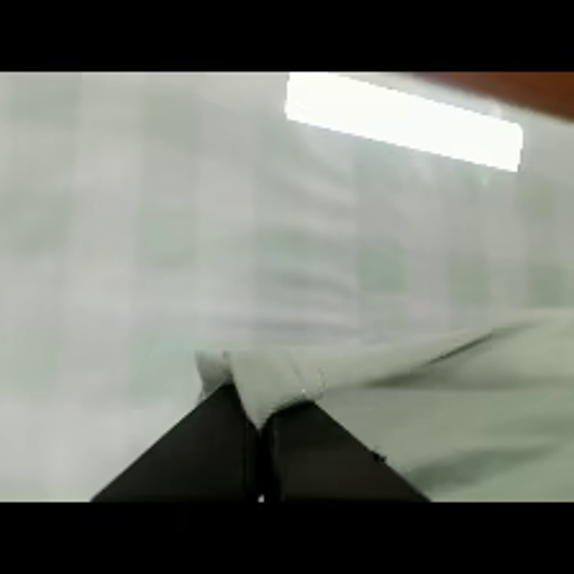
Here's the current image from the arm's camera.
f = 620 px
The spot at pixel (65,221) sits 36 cm from the camera.
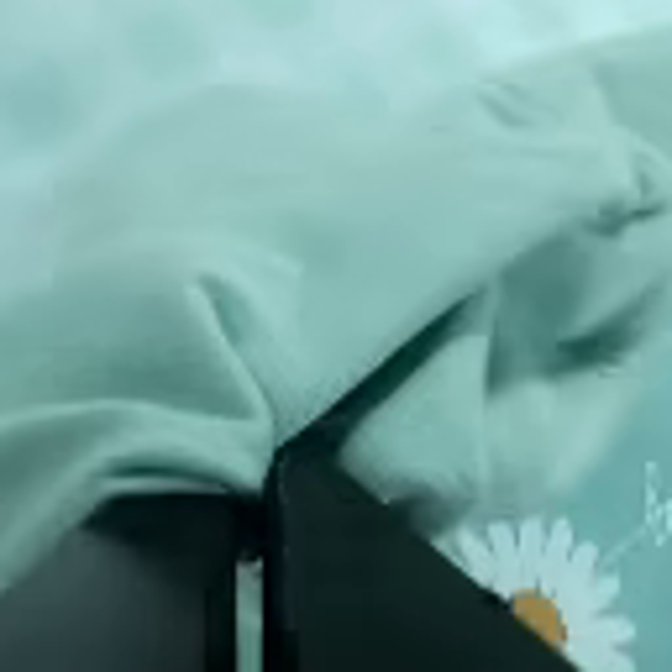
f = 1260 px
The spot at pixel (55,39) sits 58 cm from the camera.
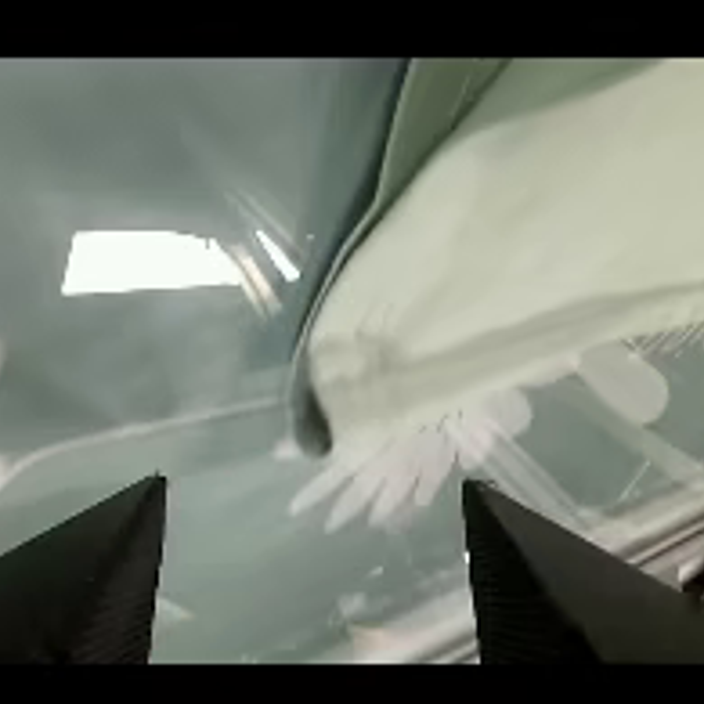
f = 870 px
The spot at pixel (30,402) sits 15 cm from the camera.
